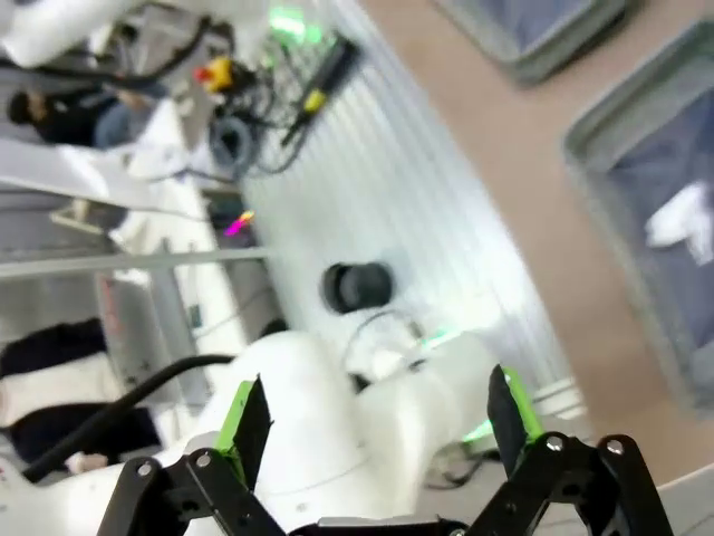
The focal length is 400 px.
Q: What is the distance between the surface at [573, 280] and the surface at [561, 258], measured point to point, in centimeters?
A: Approximately 2.7 cm.
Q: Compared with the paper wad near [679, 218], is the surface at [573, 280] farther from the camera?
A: Yes.
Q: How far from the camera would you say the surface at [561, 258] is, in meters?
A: Approximately 0.387 m.
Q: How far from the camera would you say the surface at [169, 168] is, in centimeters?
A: Approximately 94.9 cm.
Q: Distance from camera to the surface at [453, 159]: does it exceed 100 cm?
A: No.
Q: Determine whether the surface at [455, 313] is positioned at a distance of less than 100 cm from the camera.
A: Yes.
